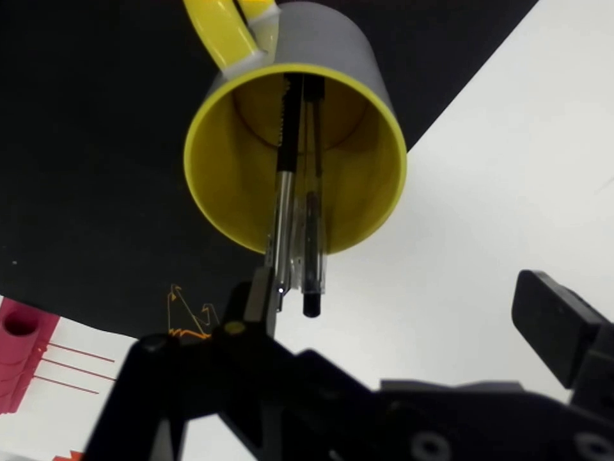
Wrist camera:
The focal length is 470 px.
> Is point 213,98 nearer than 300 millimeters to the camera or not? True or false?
True
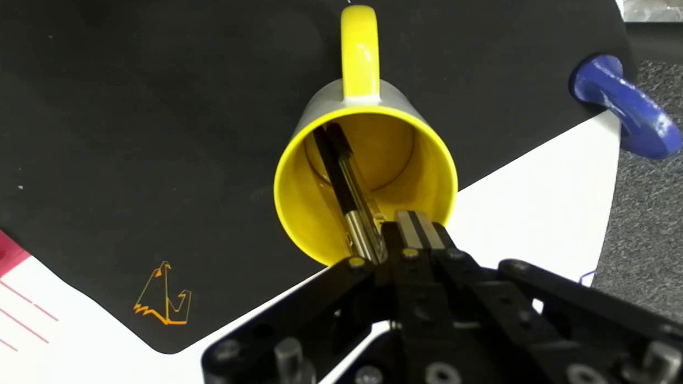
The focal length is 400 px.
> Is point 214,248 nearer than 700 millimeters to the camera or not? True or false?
True
